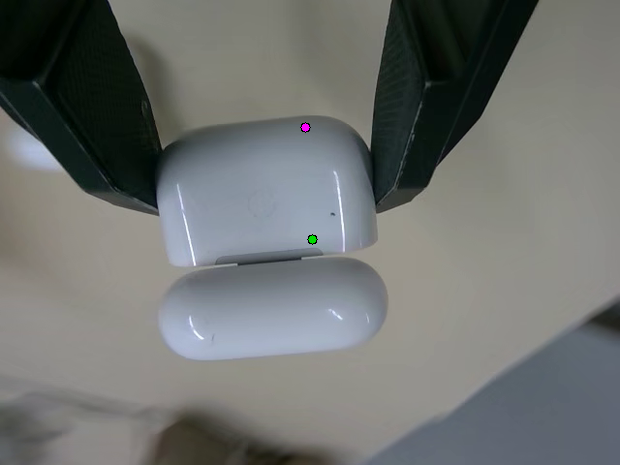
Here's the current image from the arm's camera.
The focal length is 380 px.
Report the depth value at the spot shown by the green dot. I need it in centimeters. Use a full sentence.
The spot shown by the green dot has a depth from the camera of 8.8 cm.
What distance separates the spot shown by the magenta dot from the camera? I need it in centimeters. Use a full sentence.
The spot shown by the magenta dot is at a depth of 8.4 cm.
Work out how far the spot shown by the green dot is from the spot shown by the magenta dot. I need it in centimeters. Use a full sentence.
A straight line from the spot shown by the green dot to the spot shown by the magenta dot would be 2.5 cm long.
